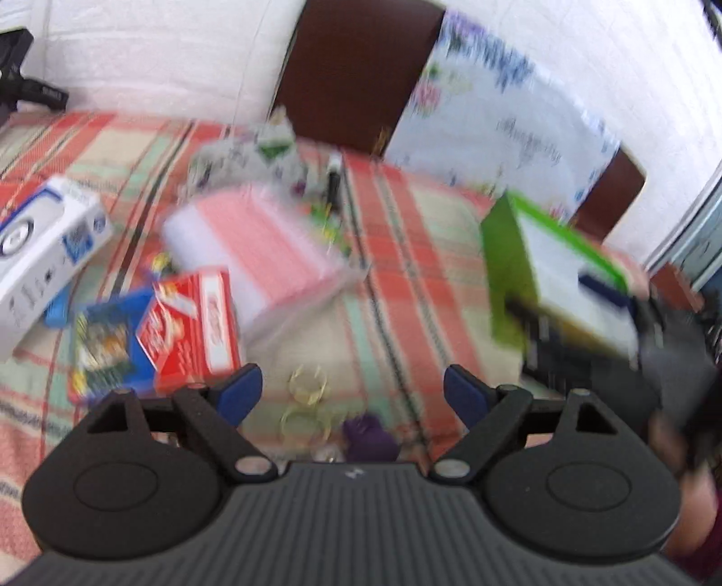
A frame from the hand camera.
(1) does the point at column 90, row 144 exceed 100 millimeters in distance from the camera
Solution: yep
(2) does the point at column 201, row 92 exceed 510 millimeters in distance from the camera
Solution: nope
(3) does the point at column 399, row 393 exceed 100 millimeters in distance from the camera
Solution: yep
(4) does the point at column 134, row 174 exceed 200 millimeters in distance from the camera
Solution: yep
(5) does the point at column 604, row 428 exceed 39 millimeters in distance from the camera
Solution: yep
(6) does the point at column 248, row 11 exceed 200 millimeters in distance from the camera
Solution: yep
